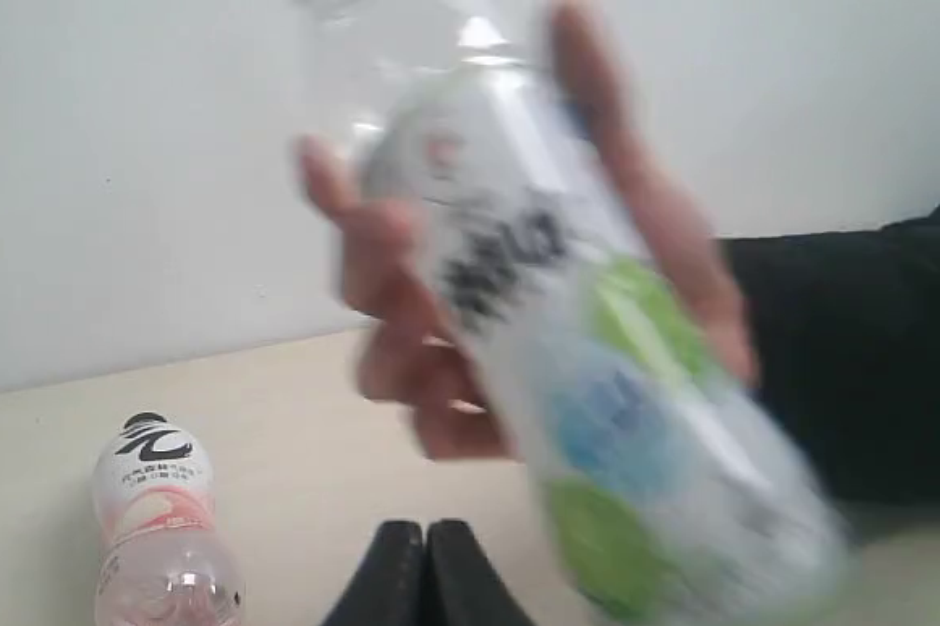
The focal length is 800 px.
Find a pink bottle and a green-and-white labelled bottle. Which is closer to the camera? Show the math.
Pink bottle: at (160, 536), depth ≈ 36.6 cm
Green-and-white labelled bottle: at (601, 390), depth ≈ 13.6 cm
Comparison: 13.6 < 36.6
Closer to the camera: green-and-white labelled bottle
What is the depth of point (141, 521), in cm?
37.8
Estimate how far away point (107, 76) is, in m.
0.568
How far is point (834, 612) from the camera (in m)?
0.355
